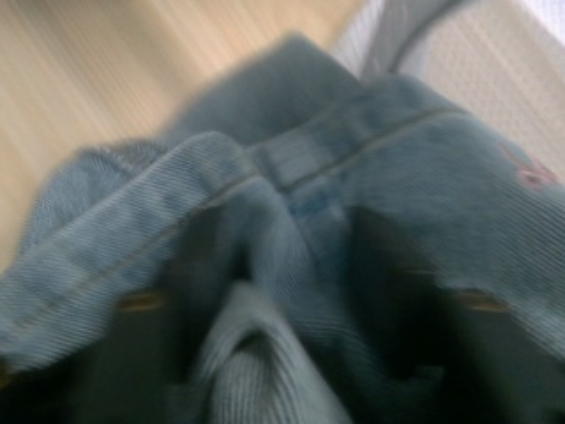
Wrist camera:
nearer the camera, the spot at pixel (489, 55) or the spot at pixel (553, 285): The spot at pixel (553, 285)
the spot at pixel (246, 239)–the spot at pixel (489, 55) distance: 19.9 cm
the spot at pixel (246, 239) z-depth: 9.3 cm
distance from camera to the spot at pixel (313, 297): 9.4 cm
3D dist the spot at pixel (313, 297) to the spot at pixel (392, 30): 17.0 cm
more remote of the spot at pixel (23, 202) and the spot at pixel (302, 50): The spot at pixel (302, 50)
